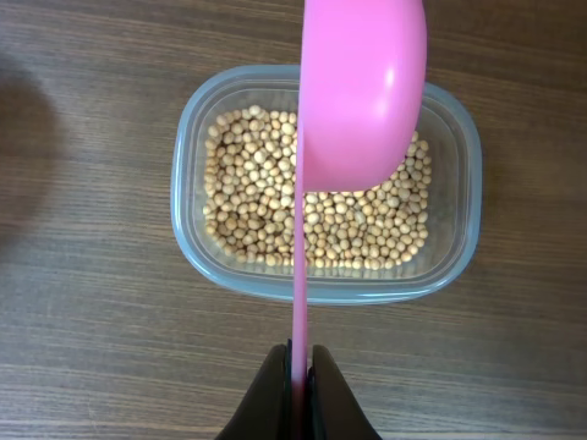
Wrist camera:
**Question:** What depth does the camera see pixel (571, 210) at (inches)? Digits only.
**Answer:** 11.4

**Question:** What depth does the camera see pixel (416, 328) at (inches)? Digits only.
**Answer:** 10.9

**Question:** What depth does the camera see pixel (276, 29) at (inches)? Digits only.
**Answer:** 10.9

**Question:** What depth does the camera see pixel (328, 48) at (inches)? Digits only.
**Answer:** 4.0

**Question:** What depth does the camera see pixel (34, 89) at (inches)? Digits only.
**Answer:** 10.3

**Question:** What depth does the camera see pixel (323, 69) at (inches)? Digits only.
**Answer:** 4.0

